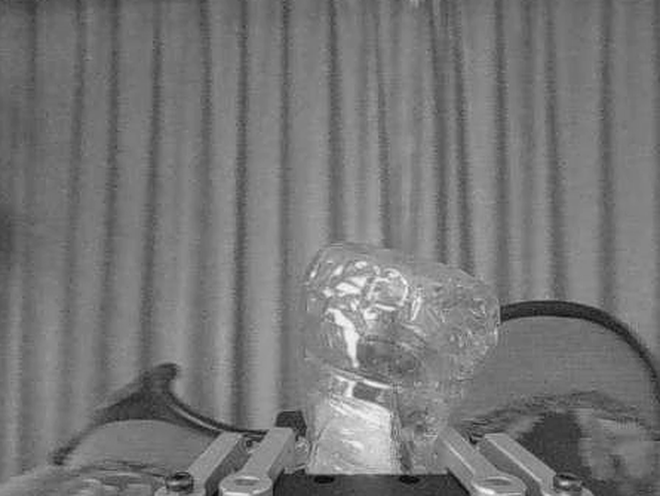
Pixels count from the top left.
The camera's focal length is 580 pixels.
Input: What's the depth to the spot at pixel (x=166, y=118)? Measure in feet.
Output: 7.4 ft
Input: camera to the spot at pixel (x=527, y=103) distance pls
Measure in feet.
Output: 7.0 ft
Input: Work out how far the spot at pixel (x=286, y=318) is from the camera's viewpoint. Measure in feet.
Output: 7.0 ft
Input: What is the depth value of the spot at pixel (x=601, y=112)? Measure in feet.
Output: 6.9 ft
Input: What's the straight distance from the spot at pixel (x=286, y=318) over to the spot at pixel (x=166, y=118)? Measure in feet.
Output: 3.0 ft
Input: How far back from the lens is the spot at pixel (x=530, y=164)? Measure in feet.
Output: 6.9 ft
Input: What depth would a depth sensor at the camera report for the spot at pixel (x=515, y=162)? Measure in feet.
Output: 6.9 ft
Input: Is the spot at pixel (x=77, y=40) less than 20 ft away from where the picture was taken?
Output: Yes
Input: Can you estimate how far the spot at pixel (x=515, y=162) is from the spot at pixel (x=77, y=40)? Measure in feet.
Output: 5.8 ft
